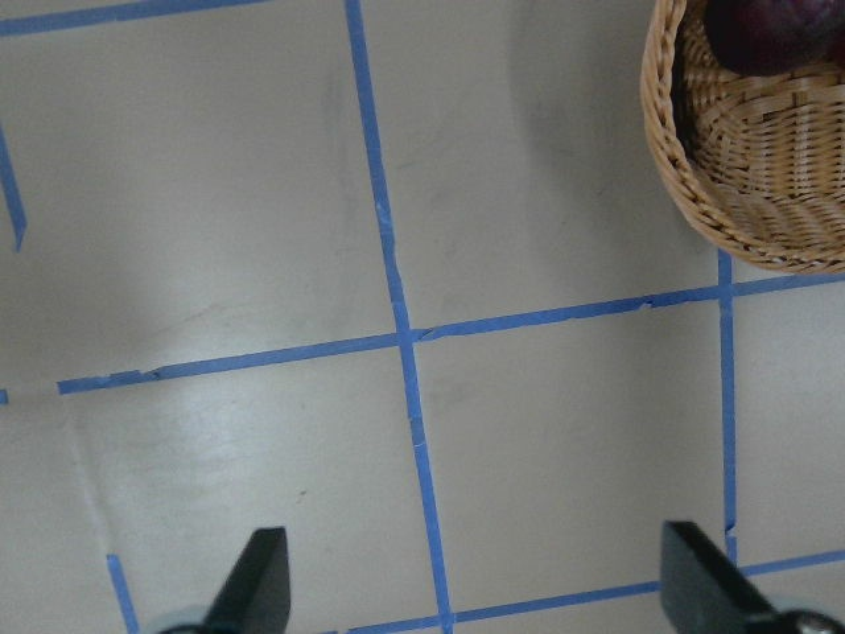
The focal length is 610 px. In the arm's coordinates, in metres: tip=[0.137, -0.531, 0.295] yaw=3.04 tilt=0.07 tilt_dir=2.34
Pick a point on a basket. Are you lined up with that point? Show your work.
Basket: at (746, 148)
Going straight down, the gripper lands at: (421, 333)
Error right in the image ≈ 0.223 m
Error up in the image ≈ 0.126 m
Image right, in the arm's axes = (cos(yaw), sin(yaw)) = (cos(3.04), sin(3.04)) = (-0.995, 0.101)
Image up, in the arm's axes = (-sin(yaw), cos(yaw)) = (-0.101, -0.995)
Move = error right × image right + error up × image up = 0.223 × (-0.995, 0.101) + 0.126 × (-0.101, -0.995) = (-0.235, -0.103) m
Goal = tip + move = (0.137, -0.531) + (-0.235, -0.103) = (-0.098, -0.634) m
Distance to move = √((-0.235)² + (-0.103)²) = 0.257 m
Lined up (within 0.02 m)? 0.257 ≥ 0.02, so no
